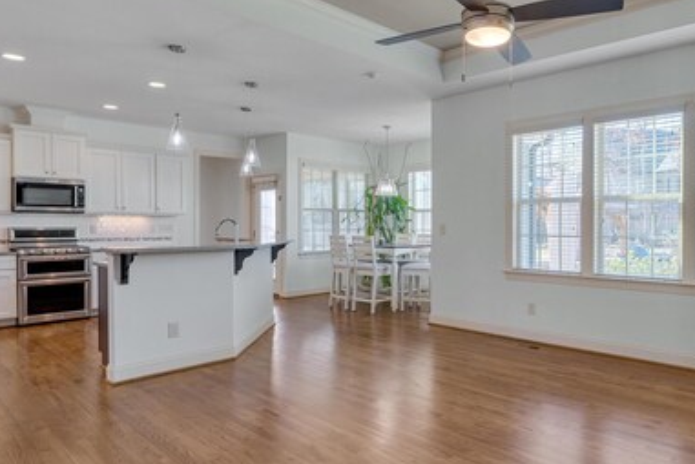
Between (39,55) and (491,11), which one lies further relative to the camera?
(39,55)

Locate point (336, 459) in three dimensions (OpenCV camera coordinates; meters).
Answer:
(-0.04, 1.18, 2.75)

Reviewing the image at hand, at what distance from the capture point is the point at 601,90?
4587 millimetres

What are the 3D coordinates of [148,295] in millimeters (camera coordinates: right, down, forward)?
(-1525, 492, 4344)

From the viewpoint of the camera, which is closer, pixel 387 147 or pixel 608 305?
pixel 608 305

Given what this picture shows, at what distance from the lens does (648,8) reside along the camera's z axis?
378cm

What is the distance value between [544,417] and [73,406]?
310cm

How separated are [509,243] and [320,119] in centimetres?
341

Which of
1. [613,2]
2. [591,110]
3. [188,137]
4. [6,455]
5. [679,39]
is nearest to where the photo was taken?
[613,2]

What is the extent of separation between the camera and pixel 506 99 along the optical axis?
17.7 ft

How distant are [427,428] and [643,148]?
315 cm

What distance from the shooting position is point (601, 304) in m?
4.59

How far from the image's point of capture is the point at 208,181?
35.8ft

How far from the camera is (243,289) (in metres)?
5.20

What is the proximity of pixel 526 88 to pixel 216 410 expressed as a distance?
414 centimetres

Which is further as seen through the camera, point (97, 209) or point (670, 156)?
point (97, 209)

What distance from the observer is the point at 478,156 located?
18.6 feet

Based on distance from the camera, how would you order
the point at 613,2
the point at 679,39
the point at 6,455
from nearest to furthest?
the point at 613,2 < the point at 6,455 < the point at 679,39

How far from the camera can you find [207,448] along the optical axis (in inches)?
117

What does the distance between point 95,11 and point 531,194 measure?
13.4 feet

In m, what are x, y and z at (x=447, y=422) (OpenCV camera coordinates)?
(0.64, 1.18, 3.16)

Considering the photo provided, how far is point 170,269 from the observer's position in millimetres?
4445

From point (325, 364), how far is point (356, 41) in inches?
110
